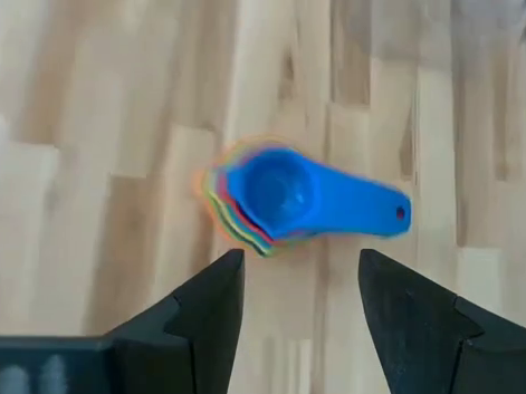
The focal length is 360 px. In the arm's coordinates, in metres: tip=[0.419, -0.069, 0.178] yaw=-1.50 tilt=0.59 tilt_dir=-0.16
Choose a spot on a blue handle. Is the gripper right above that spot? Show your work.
Blue handle: at (366, 212)
Spot straight below the gripper: (251, 280)
Offset right in the picture ~ 0.075 m
Offset up in the picture ~ 0.045 m
Picture right, in the arm's axes = (cos(yaw), sin(yaw)) = (cos(-1.50), sin(-1.50)) = (0.071, -0.997)
Picture up, in the arm's axes = (-sin(yaw), cos(yaw)) = (0.997, 0.071)
Move = offset right * picture right + offset up * picture up = 0.075 * (0.071, -0.997) + 0.045 * (0.997, 0.071) = (0.050, -0.072) m
Target = tip + move = (0.419, -0.069) + (0.050, -0.072) = (0.469, -0.141) m
Length of the move = sqrt(0.050**2 + (-0.072)**2) = 0.088 m
Lined up (within 0.02 m)? 0.088 >= 0.02, so no
